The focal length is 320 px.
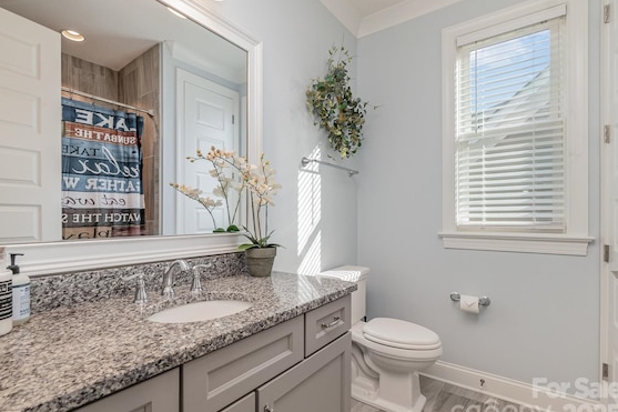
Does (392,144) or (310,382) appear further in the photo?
(392,144)

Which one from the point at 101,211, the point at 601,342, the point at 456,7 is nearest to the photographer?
the point at 101,211

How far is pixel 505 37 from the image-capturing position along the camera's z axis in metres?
2.12

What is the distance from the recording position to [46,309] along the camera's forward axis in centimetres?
88

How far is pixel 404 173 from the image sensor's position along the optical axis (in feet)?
7.95

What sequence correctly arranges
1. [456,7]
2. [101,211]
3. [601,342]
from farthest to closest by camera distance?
[456,7] → [601,342] → [101,211]

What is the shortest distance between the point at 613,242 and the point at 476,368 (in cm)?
107

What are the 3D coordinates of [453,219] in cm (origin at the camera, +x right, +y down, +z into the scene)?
(97, 9, 224)

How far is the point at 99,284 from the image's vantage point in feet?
3.28

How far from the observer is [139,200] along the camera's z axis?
1.16 m

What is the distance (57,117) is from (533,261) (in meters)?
2.43

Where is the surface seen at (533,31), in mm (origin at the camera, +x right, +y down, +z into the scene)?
(1359, -1062, 2042)

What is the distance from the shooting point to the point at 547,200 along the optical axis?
1.97 metres

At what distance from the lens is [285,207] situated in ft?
6.06

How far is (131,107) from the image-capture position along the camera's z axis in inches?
44.7

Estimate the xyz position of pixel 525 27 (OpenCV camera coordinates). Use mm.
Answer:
(1321, -1097, 2055)

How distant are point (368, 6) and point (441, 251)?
73.6 inches

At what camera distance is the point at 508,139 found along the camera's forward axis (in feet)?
6.90

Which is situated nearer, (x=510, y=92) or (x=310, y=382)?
(x=310, y=382)

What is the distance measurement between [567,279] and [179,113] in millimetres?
2235

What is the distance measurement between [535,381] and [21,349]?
2463 mm

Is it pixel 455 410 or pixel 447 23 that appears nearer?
pixel 455 410

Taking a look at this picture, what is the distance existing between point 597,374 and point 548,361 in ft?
0.68
